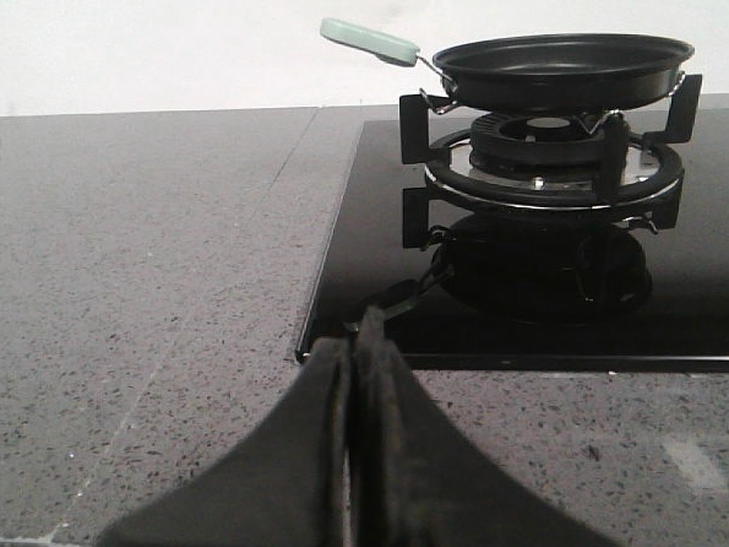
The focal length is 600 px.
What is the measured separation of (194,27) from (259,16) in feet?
0.249

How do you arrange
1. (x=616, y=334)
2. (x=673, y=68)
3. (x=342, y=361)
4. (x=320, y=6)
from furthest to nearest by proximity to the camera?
(x=320, y=6) → (x=673, y=68) → (x=616, y=334) → (x=342, y=361)

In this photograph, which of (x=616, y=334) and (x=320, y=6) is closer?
(x=616, y=334)

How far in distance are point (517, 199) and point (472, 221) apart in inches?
1.25

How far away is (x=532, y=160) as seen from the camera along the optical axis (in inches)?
15.43

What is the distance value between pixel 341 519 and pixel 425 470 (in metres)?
0.020

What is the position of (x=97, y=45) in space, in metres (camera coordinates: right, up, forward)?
(-0.308, 0.262, 0.685)

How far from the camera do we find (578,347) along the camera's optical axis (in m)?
0.255

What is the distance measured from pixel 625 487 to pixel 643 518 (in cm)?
1.2

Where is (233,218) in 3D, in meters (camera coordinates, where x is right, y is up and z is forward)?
(-0.089, 0.037, 0.405)

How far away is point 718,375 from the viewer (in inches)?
9.34

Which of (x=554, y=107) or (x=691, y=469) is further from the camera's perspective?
(x=554, y=107)

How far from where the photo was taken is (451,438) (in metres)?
0.084

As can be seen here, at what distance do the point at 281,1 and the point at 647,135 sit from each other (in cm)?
41.5

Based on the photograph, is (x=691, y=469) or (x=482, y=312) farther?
(x=482, y=312)

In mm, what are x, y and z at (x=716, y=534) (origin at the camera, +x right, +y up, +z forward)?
(101, -74, 177)

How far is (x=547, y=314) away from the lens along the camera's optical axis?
0.277m

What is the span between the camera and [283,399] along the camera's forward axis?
0.095 metres

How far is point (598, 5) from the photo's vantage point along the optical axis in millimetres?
632

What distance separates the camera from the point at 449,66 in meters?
0.373

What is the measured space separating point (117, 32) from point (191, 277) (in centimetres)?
48.0

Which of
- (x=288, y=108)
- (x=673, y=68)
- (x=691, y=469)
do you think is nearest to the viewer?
(x=691, y=469)

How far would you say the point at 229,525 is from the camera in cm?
5.8
